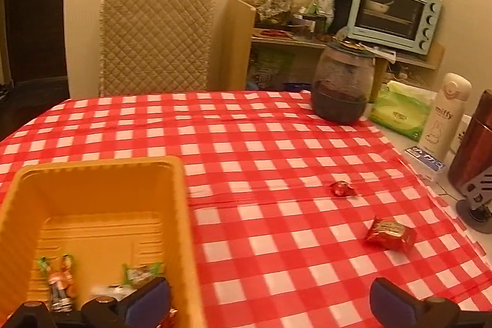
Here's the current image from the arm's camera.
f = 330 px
- Let's figure out how wide the larger red packet at pixel 390,232 is. No need to be exact. Say it as you would aloud.
- four centimetres
- From this vantage point, how far off is the larger red packet at pixel 390,232? No need to be exact. Say it as you would aloud.
- forty-one centimetres
- Which object, the quilted chair at pixel 156,40 or the yellow plastic tray at pixel 186,230, has more distance to the camera?
- the quilted chair
- Estimate depth: the small red candy at pixel 342,189. No need to be exact. Say it as you would aloud.
- forty-nine centimetres
- I'd like to know the distance between the small red candy at pixel 342,189 and the yellow plastic tray at pixel 186,230. No need to be exact. Say it as you would aloud.
- twenty-six centimetres
